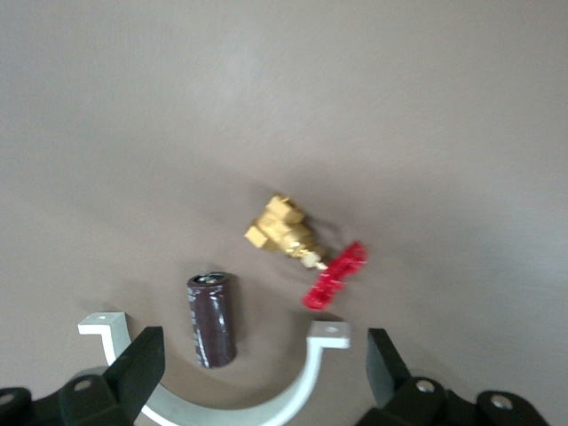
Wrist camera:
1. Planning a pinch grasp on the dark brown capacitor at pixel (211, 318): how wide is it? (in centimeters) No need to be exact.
3 cm
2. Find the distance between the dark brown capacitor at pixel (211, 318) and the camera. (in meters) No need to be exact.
0.23 m
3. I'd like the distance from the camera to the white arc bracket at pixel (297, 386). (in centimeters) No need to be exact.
24 cm
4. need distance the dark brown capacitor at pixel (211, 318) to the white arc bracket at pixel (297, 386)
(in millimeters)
78 mm
